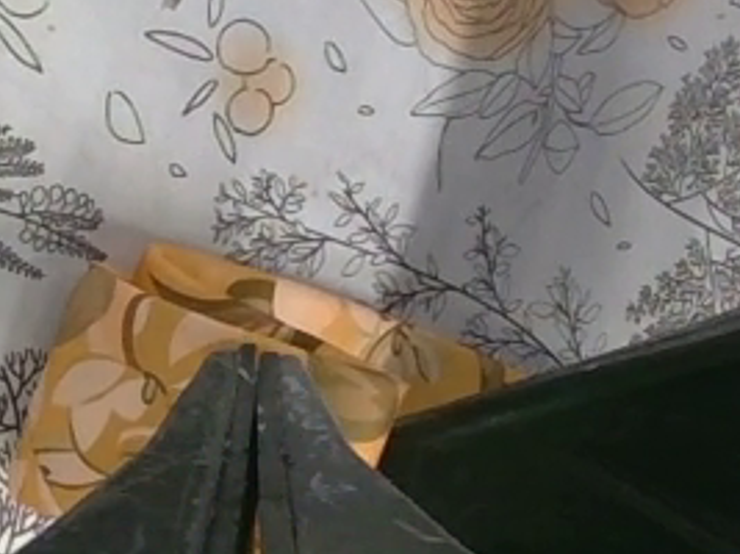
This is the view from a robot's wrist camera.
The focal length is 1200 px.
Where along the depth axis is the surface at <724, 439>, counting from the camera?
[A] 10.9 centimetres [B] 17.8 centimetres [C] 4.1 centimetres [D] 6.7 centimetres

[B]

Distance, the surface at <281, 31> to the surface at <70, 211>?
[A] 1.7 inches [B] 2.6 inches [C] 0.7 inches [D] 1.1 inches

[A]

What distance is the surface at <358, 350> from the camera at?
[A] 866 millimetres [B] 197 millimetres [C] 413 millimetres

[B]

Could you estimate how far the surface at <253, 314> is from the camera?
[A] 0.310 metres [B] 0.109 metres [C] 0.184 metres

[C]

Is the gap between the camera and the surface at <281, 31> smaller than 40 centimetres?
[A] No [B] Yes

[B]

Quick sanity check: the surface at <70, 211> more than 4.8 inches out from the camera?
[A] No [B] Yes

[B]

